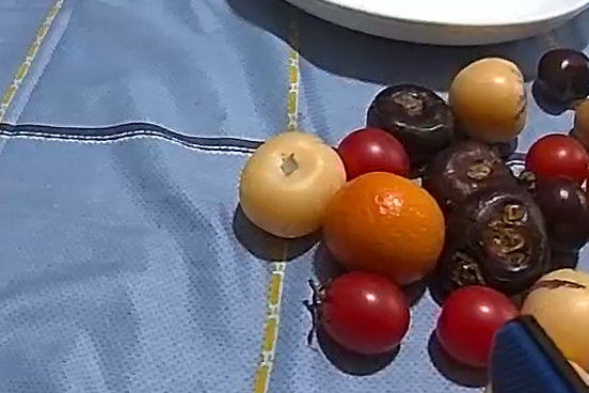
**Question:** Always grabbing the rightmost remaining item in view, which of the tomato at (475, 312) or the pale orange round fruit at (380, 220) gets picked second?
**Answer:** the pale orange round fruit

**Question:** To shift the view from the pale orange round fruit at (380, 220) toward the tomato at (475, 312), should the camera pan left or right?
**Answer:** right

